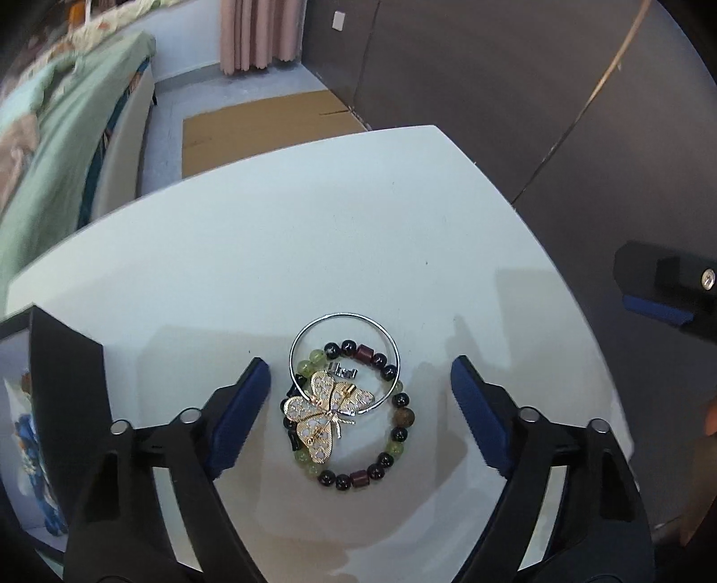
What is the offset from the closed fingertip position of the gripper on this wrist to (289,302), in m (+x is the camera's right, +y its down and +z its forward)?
(-0.035, -0.027, 0.006)

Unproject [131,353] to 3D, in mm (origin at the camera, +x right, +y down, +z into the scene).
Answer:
(-121, 35, 107)

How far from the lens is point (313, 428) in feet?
0.358

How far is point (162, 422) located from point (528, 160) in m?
0.675

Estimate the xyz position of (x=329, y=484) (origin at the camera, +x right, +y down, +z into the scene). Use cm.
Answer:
(-1.3, 8.8, 10.0)

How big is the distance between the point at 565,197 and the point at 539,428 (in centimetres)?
55.3

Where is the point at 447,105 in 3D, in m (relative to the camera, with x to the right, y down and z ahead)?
(0.234, -0.480, 0.581)

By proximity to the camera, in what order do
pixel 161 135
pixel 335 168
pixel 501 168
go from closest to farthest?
pixel 335 168 → pixel 501 168 → pixel 161 135

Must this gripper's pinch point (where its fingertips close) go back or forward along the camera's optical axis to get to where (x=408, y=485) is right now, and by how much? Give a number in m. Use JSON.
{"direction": "back", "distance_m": 0.023}

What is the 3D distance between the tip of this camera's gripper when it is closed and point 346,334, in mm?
14

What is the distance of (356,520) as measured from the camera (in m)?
0.096

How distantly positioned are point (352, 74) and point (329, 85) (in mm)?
252

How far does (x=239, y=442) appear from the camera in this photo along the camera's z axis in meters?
0.075

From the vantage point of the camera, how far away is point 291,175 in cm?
17.4

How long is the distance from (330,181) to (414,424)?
0.512 feet

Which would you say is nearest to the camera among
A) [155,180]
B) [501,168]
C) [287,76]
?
[501,168]

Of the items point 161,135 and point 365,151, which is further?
point 161,135

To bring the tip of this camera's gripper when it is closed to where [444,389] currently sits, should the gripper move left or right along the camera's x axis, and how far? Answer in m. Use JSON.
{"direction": "right", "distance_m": 0.045}

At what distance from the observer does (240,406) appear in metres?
0.082

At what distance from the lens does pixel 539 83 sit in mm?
341

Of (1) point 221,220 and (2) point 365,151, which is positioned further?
(2) point 365,151

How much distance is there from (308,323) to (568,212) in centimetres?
55.7

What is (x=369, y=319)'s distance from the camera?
0.140m

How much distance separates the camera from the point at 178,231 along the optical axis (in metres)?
0.141

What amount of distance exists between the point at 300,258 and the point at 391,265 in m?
0.052

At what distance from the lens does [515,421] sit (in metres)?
0.067
